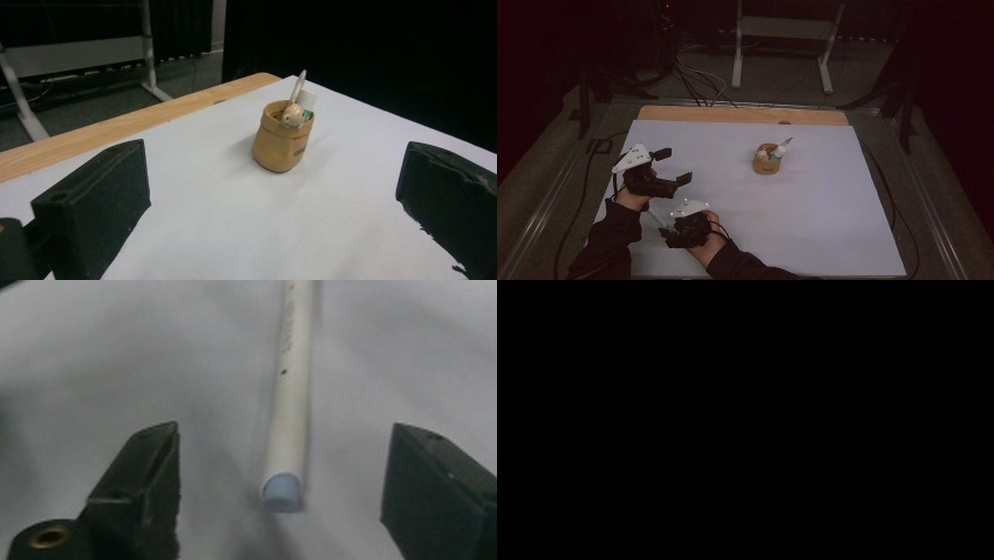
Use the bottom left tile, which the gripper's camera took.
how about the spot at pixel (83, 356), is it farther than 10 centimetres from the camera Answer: Yep.
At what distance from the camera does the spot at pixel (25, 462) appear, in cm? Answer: About 16.7 centimetres.
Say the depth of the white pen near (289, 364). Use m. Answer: About 0.168 metres.
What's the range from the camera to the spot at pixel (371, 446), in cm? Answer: About 14.9 centimetres.
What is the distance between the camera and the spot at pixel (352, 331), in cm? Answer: About 18.4 centimetres.
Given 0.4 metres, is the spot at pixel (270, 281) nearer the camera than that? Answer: Yep.
